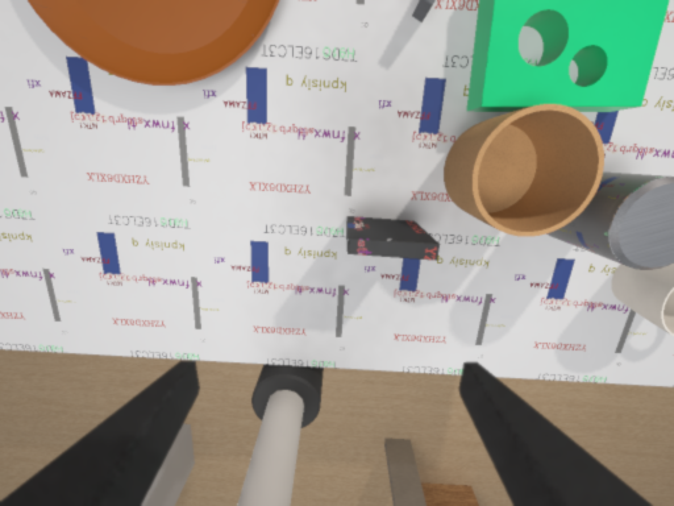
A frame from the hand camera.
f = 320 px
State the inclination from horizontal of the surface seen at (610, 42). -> About 1 deg.
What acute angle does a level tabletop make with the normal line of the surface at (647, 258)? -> About 89 deg.
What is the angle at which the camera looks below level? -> About 73 deg.
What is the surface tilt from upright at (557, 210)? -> About 1 deg.
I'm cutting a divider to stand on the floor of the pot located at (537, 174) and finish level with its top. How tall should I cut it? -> About 3.2 in.
